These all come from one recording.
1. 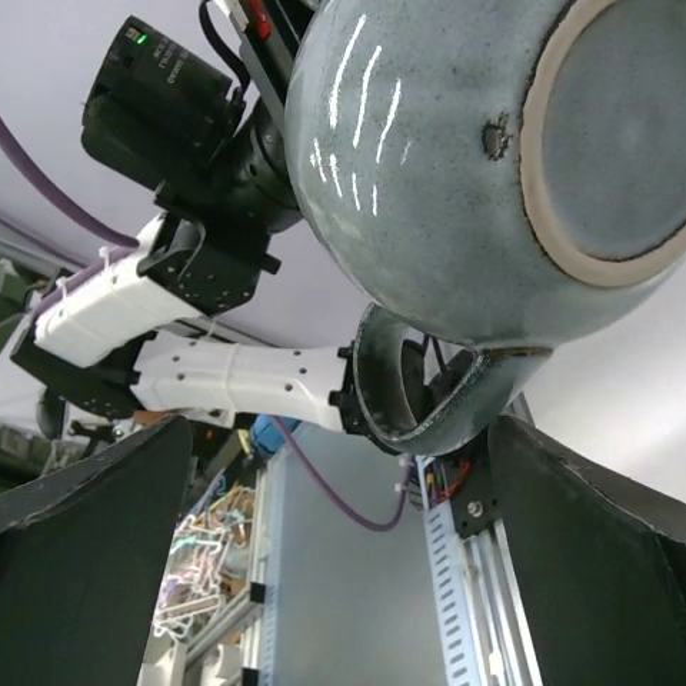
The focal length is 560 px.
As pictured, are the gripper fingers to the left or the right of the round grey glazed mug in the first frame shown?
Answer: Left.
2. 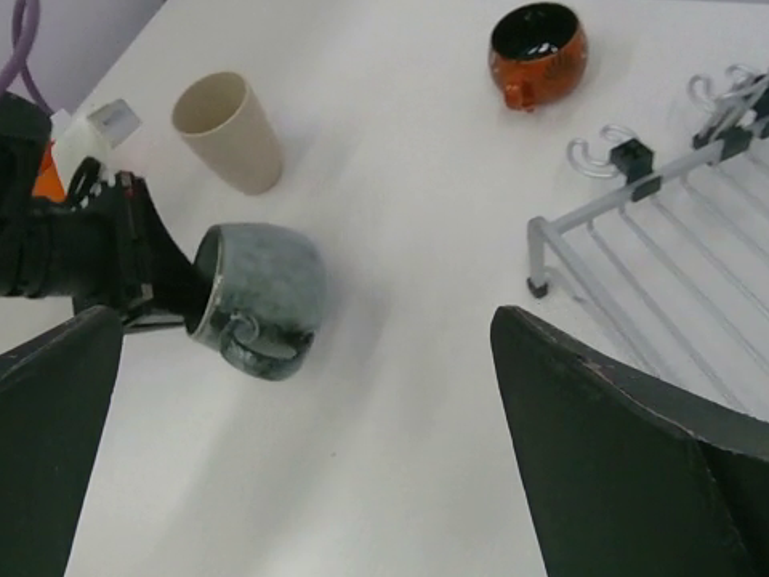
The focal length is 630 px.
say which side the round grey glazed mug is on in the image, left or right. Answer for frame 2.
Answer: Left.
